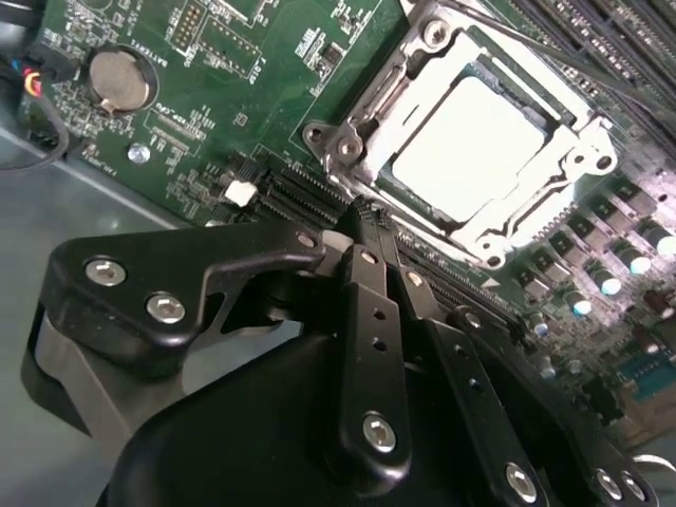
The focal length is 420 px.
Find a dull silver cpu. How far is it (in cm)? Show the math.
Location: (481, 148)
Endpoints: (429, 202), (510, 104)
Size in the image = √((510 − 429)² + (202 − 104)²) = 127 px
Physical size ≈ 4.3 cm
Depth = focal length × physical size / size in the image = 420 × 4.3 / 127 = 14.2 cm
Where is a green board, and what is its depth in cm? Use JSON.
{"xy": [243, 95], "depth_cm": 14.9}
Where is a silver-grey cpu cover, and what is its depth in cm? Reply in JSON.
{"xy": [364, 116], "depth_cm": 14.5}
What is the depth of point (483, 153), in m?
0.15
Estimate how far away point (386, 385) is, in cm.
7.3
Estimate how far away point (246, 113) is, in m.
0.15
